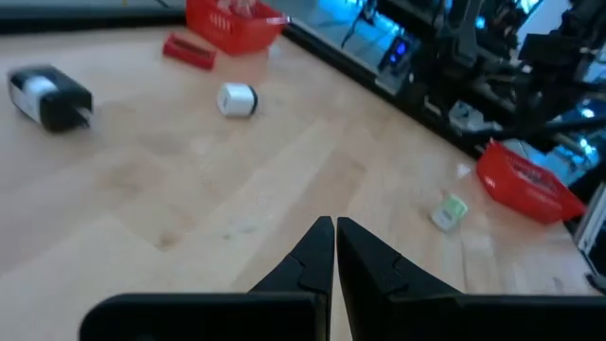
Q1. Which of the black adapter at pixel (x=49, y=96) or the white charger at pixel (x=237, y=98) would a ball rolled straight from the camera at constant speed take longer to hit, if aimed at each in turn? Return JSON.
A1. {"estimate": "the white charger"}

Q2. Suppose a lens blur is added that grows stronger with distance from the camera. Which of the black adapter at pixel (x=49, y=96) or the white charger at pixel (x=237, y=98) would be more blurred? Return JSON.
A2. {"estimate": "the white charger"}

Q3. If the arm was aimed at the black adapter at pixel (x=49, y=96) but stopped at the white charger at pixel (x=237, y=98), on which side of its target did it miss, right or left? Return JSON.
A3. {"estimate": "right"}

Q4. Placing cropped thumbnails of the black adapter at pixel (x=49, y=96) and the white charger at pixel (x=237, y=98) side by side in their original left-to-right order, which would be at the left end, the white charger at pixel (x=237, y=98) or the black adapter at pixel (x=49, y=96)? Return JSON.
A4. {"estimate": "the black adapter"}

